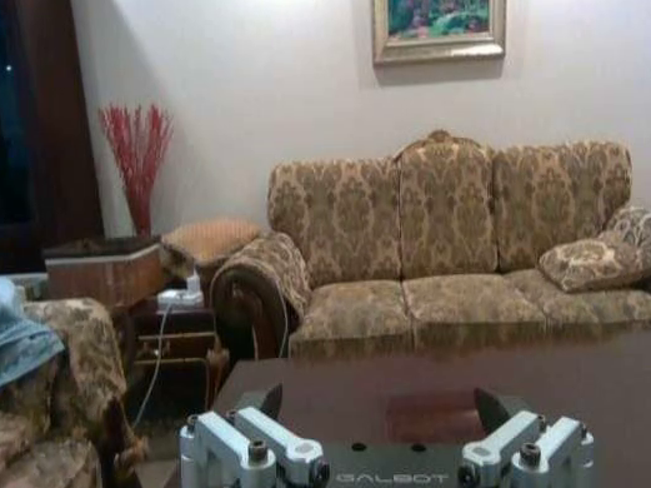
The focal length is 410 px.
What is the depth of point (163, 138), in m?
2.534
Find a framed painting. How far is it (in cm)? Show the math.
Location: (437, 6)
Opposite edges: (374, 11), (505, 11)
Size in the image = 505 - 374 = 131 px
True size ≈ 77.8 cm
Depth = focal length * true size / size in the image = 410 * 77.8 / 131 = 243.5 cm
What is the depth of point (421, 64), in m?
2.475
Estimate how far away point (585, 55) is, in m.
2.448
